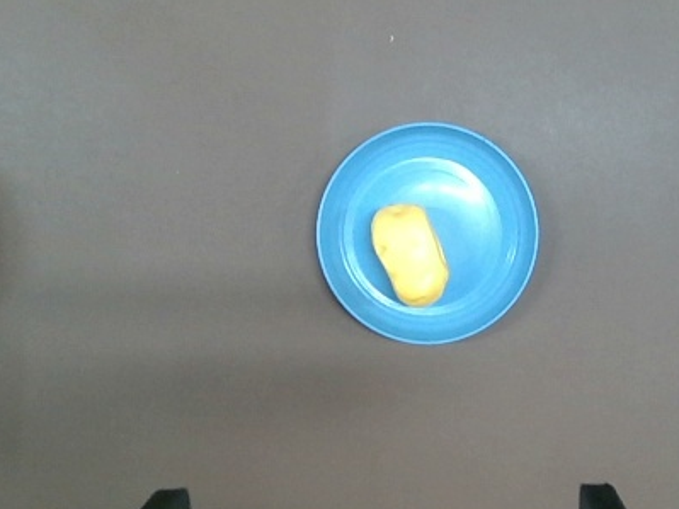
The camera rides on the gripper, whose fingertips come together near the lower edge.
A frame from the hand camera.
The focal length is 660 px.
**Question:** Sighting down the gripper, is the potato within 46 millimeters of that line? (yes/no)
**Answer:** yes

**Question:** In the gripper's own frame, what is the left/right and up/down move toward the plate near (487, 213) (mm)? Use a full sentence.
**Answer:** In the end effector's frame, pointing the fingers straight at the plate near (487, 213) calls for a shift of 67 millimeters to the right and 49 millimeters up.

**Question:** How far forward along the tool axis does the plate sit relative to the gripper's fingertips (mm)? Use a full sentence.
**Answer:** In the gripper's forward direction, the gap from the tips to the plate measures 436 millimeters.

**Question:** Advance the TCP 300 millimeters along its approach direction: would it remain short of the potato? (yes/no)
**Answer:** yes

